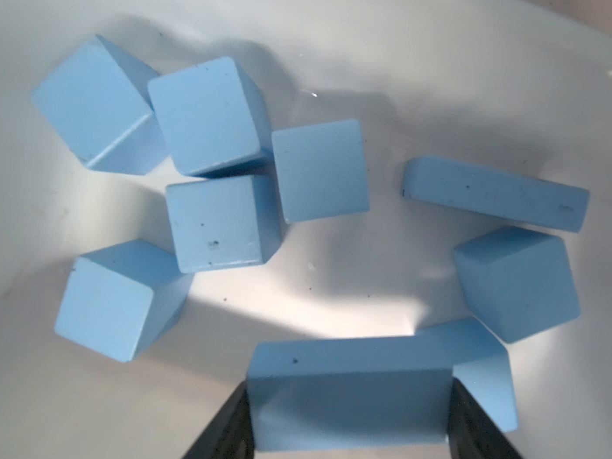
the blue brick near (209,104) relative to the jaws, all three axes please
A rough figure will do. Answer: Left by 45 millimetres, up by 77 millimetres, forward by 40 millimetres.
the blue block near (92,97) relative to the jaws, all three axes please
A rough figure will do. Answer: Left by 83 millimetres, up by 79 millimetres, forward by 40 millimetres.
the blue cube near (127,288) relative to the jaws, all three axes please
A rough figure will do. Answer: Left by 78 millimetres, up by 21 millimetres, forward by 21 millimetres.
